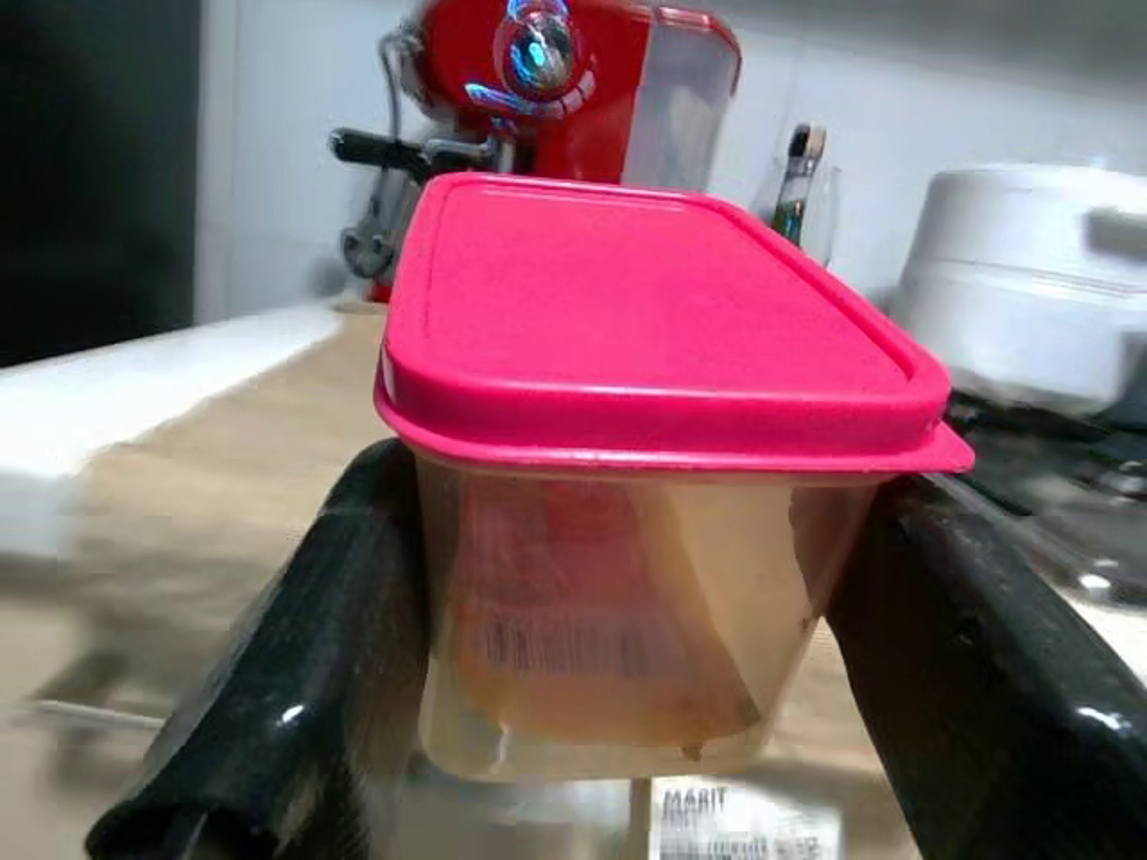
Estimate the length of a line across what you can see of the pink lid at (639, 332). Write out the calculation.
Actual size ≈ 6.0 cm
Edge pixels: (390, 311), (933, 358)
Size in the image = √((933 - 390)² + (358 - 311)²) = 545 px
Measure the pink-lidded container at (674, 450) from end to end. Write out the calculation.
Actual size ≈ 10.7 cm
Edge pixels: (667, 191), (683, 772)
Size in the image = √((683 - 667)² + (772 - 191)²) = 581 px
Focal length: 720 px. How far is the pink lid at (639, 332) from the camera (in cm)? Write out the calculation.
Depth = focal length · actual size / size in the image = 720 · 6.0 / 545 = 7.9 cm
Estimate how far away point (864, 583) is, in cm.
8.6
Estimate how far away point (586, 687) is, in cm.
9.9
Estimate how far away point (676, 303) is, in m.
0.095
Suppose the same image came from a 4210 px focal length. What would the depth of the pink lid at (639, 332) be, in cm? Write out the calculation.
Depth = focal length · actual size / size in the image = 4210 · 6.0 / 545 = 46.3 cm
